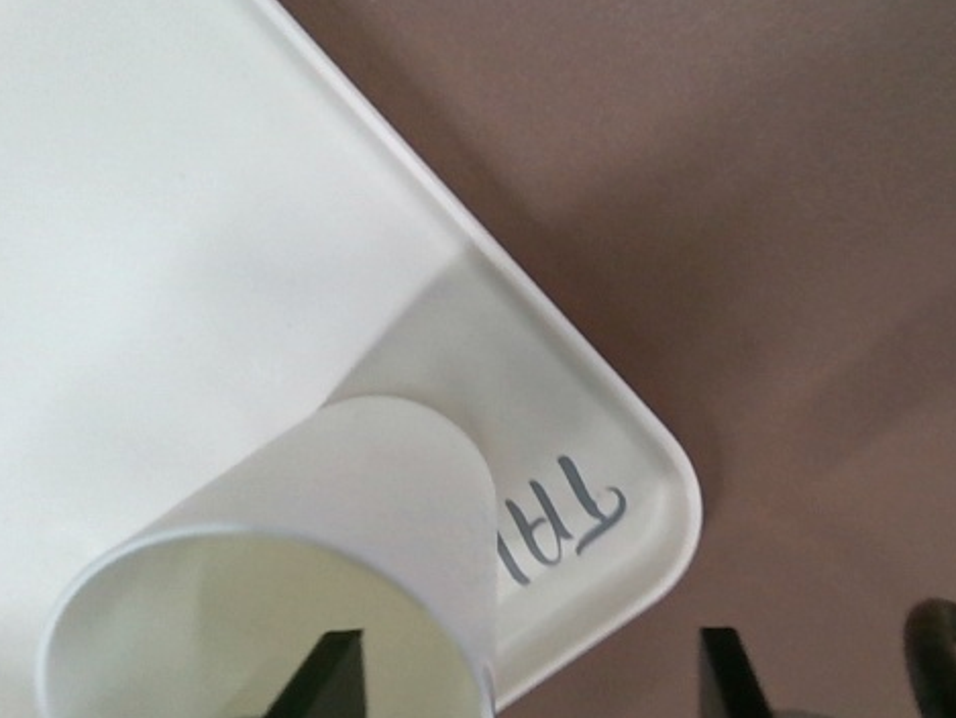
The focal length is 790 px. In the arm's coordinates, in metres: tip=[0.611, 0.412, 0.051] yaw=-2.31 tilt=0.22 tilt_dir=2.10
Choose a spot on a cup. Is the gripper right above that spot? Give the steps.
Cup: pixel (357, 521)
Spot straight below the gripper: (551, 532)
Offset right in the image ~ -0.027 m
Offset up in the image ~ 0.040 m
Image right, in the arm's axes = (cos(yaw), sin(yaw)) = (cos(-2.31), sin(-2.31)) = (-0.674, -0.739)
Image up, in the arm's axes = (-sin(yaw), cos(yaw)) = (0.739, -0.674)
Move = offset right * image right + offset up * image up = -0.027 * (-0.674, -0.739) + 0.040 * (0.739, -0.674) = (0.048, -0.007) m
Goal = tip + move = (0.611, 0.412) + (0.048, -0.007) = (0.659, 0.405) m
Distance to move = sqrt(0.048**2 + (-0.007)**2) = 0.049 m
Lined up (within 0.02 m)? 0.049 >= 0.02, so no
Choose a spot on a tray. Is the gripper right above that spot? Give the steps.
Tray: pixel (190, 245)
Spot straight below the gripper: (551, 532)
Offset right in the image ~ -0.086 m
Offset up in the image ~ 0.078 m
Image right, in the arm's axes = (cos(yaw), sin(yaw)) = (cos(-2.31), sin(-2.31)) = (-0.674, -0.739)
Image up, in the arm's axes = (-sin(yaw), cos(yaw)) = (0.739, -0.674)
Move = offset right * image right + offset up * image up = -0.086 * (-0.674, -0.739) + 0.078 * (0.739, -0.674) = (0.116, 0.011) m
Goal = tip + move = (0.611, 0.412) + (0.116, 0.011) = (0.727, 0.423) m
Distance to move = sqrt(0.116**2 + 0.011**2) = 0.117 m
Lined up (within 0.02 m)? 0.117 >= 0.02, so no
